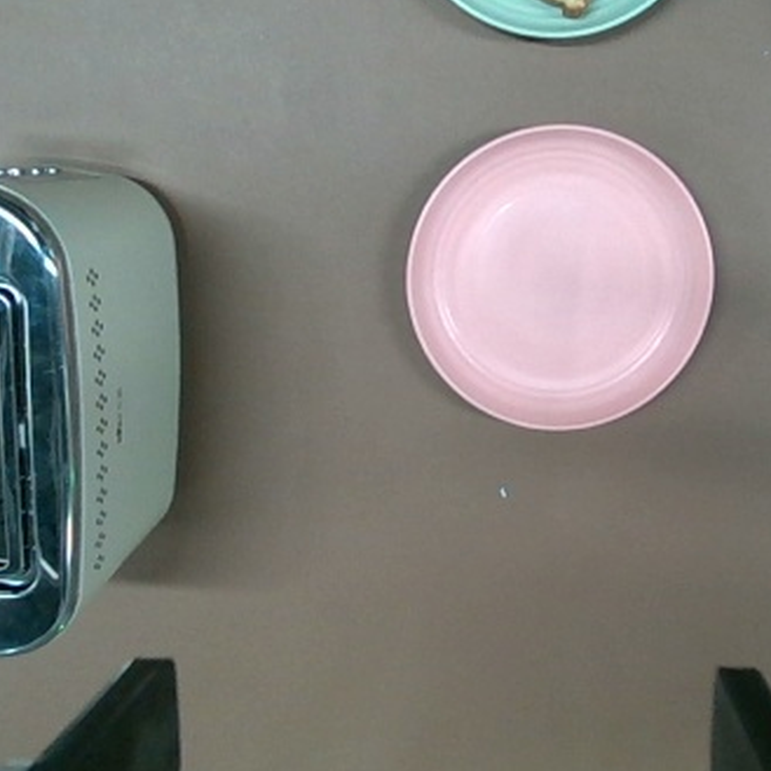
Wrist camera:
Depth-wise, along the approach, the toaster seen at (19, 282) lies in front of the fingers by 27 centimetres.
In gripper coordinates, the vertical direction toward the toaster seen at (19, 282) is up.
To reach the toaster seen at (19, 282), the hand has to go left.
